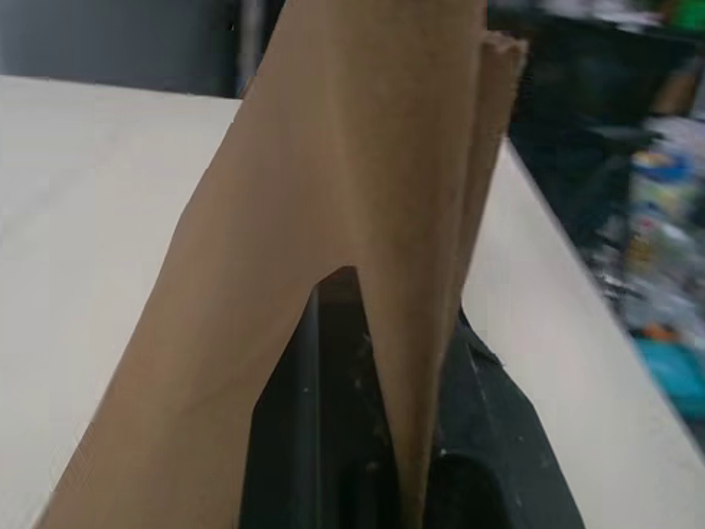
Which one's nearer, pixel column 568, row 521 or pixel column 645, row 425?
Pixel column 568, row 521 is in front.
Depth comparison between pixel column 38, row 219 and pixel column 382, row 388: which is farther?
Probably pixel column 38, row 219.
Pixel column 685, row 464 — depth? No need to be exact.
Looks like 11 in.
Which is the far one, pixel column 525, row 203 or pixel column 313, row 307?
Pixel column 525, row 203 is the farther one.
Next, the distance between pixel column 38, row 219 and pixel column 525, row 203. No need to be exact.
The distance is about 16 in.
